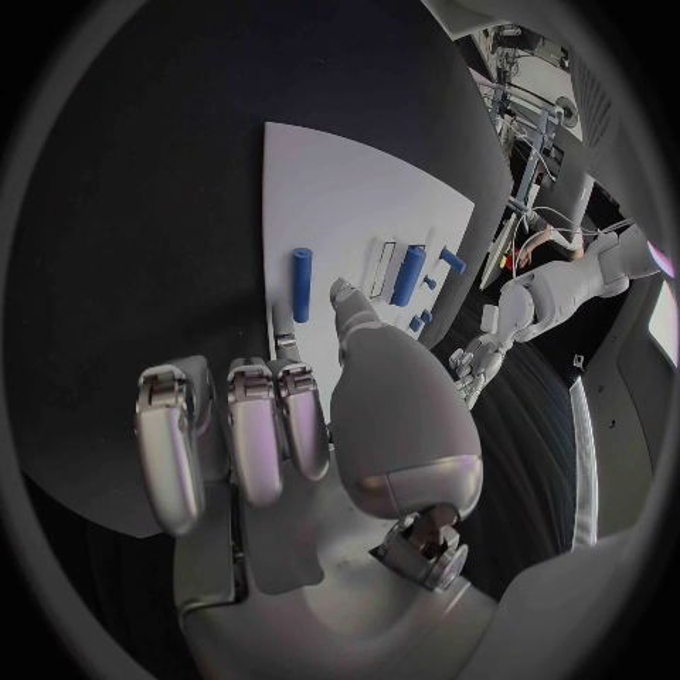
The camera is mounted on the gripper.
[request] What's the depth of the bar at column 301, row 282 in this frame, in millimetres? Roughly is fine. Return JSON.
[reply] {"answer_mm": 136}
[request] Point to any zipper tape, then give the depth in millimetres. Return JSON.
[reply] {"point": null, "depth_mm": null}
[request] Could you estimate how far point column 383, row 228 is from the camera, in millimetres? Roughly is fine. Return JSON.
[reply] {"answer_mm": 178}
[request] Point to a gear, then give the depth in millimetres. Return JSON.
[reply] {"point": null, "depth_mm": null}
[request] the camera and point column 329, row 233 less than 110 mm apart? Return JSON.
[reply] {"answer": false}
